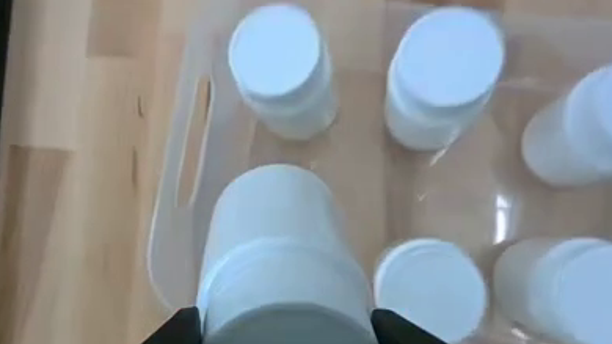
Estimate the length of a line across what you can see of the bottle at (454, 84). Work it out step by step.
Real span ≈ 3.7 cm
Edges: (394, 57), (489, 100)
Span in pixels = √((489 - 394)² + (100 - 57)²) = 104 px
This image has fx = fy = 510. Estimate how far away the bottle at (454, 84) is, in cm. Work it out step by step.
Depth = focal length · real span / span in pixels = 510 · 3.7 / 104 = 18.1 cm
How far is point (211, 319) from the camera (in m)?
0.10
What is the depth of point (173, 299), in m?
0.28
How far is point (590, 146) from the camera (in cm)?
17.4
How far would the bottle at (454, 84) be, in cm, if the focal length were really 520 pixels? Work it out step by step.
Depth = focal length · real span / span in pixels = 520 · 3.7 / 104 = 18.5 cm
